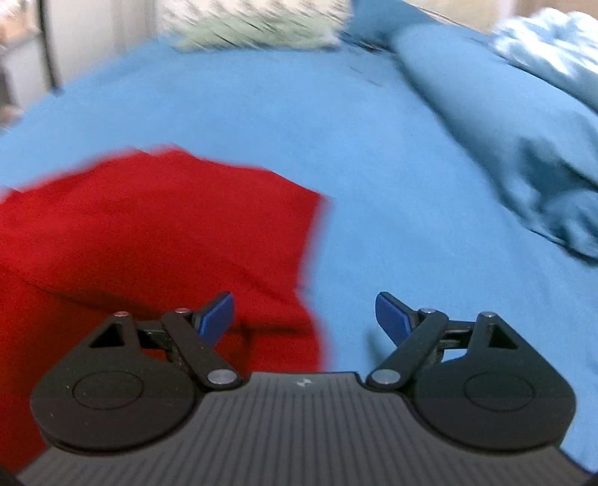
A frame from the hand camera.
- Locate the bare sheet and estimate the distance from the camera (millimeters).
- 411,180, 346mm
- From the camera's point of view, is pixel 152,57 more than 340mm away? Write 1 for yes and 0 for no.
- 1
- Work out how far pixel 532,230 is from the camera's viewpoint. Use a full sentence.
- The estimated depth of pixel 532,230 from the camera is 302mm.
